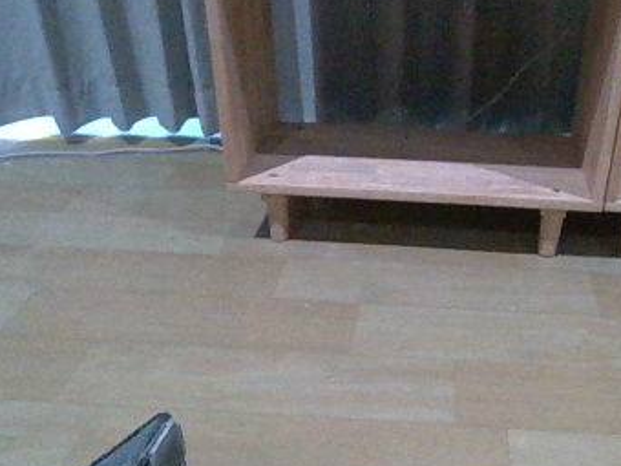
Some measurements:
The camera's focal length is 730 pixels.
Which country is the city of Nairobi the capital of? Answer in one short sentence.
Nairobi is the capital of Kenya.
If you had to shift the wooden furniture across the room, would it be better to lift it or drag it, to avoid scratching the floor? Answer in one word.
Lift
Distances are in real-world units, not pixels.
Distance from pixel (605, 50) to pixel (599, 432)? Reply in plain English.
Pixel (605, 50) lies at a distance from pixel (599, 432) of about 61 centimetres.
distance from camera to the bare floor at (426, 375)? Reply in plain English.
The bare floor at (426, 375) sits 92 centimetres from the camera.
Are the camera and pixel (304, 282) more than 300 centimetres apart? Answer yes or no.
no
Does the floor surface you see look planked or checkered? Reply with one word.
Planked
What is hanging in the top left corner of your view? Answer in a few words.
A grey curtain
